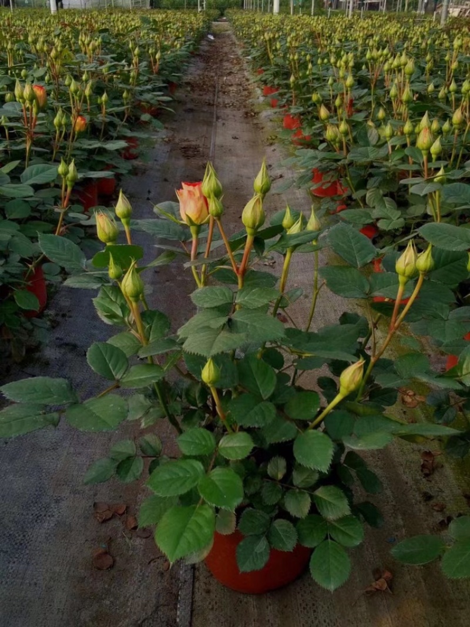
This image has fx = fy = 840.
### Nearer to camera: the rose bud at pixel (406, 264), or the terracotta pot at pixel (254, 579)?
The rose bud.

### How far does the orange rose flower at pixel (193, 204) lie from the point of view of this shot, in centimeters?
79.7 cm.

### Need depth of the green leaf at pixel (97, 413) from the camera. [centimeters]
72.6 cm.

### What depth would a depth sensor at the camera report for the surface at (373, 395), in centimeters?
91.7 cm.

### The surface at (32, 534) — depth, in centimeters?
114.1 cm.

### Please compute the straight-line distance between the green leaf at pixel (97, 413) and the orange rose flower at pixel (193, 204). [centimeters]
21.8 cm.

